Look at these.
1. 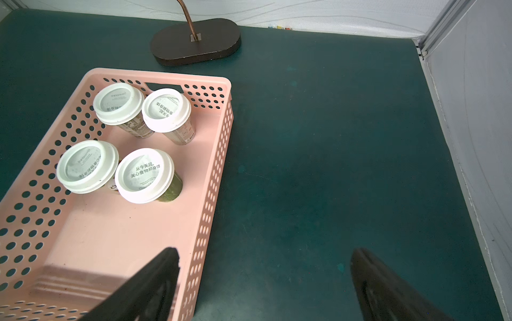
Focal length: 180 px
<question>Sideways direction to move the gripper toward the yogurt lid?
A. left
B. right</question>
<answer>A.</answer>
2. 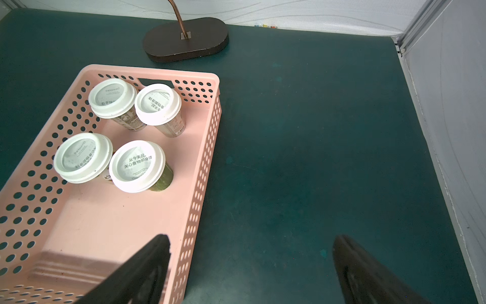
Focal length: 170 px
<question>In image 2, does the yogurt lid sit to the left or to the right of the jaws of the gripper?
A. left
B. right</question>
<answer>A.</answer>
